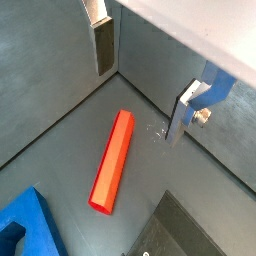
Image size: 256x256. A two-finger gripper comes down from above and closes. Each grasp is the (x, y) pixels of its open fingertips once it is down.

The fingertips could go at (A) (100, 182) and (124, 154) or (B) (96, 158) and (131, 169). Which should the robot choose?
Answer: B

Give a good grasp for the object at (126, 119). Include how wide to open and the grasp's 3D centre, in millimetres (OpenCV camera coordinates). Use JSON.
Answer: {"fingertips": [[100, 155], [130, 166]], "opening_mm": 62, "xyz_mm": [-20, 46, 304]}

